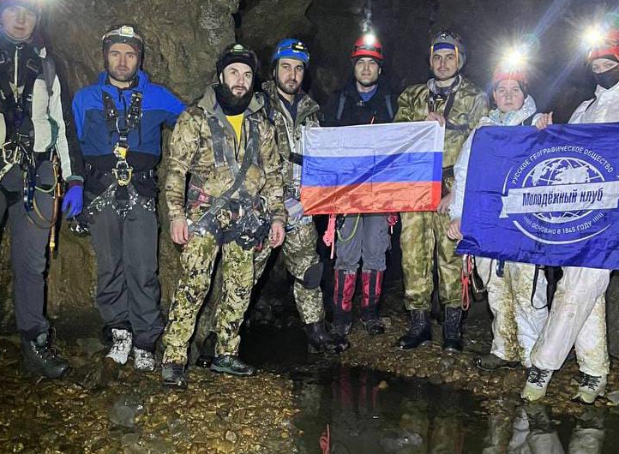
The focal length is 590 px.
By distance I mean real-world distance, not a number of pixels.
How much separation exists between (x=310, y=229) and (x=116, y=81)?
250cm

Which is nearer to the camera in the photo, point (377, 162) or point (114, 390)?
point (114, 390)

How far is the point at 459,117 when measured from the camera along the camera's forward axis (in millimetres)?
6285

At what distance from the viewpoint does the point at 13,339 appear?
6.17 metres

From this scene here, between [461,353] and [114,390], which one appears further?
[461,353]

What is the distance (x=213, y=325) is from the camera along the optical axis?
6.36m

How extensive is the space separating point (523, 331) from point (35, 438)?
445 centimetres

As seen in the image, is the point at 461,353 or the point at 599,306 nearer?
the point at 599,306

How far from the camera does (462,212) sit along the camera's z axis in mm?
5944

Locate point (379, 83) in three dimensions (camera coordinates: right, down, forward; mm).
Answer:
(825, -1695, 6896)

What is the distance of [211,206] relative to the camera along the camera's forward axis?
5470 mm

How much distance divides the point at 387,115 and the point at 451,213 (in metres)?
1.49

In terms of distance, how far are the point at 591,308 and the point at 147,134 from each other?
437 cm

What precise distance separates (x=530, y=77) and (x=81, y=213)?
5994 millimetres

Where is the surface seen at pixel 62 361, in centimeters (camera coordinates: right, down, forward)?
(-231, 126, 560)

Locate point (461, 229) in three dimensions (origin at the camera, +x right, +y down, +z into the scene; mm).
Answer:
(1535, 28, 5943)

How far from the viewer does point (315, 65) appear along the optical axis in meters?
11.0

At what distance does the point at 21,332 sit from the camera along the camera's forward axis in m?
5.53

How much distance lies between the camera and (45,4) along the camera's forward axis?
244 inches

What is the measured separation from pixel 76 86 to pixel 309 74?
4732mm

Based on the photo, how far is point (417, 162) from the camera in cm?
634
